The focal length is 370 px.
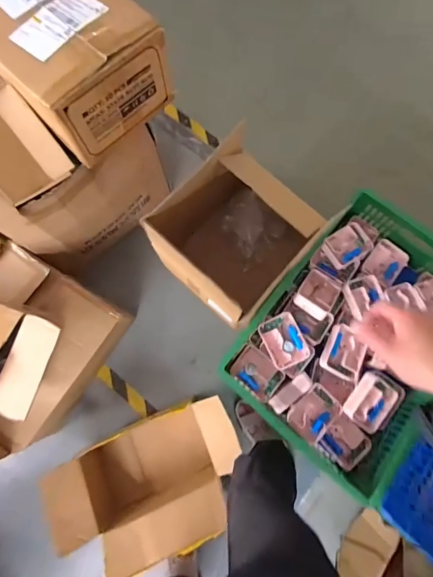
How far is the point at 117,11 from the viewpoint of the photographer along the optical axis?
26.32 inches

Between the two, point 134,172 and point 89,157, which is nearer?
point 89,157

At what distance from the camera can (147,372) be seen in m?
1.345

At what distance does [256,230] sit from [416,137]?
4.932 ft

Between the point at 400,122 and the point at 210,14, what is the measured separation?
1.182 meters

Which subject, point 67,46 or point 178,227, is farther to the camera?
point 178,227

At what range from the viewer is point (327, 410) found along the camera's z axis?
1.020 meters

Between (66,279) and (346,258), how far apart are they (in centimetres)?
79.6

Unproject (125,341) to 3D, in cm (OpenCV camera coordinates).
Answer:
(-31.3, 17.2, 133.8)

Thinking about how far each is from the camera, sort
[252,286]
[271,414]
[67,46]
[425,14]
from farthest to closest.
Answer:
[425,14]
[252,286]
[271,414]
[67,46]

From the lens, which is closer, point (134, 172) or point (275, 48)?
point (134, 172)

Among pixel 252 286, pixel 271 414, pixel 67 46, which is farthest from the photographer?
pixel 252 286

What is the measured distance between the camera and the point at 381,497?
2.894 ft

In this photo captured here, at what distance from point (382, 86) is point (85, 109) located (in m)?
1.833

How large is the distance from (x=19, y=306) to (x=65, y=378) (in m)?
0.236

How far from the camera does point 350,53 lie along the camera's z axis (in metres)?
1.863

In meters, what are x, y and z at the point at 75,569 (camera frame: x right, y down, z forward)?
(-0.451, 0.889, 1.350)

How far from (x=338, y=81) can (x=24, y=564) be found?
8.147 feet

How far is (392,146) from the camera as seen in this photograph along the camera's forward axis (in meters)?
1.983

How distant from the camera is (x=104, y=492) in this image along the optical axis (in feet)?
3.925

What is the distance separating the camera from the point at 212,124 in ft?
6.985

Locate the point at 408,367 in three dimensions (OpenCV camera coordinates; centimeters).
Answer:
(20.6, 8.2, 40.3)

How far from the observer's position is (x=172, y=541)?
43.61 inches
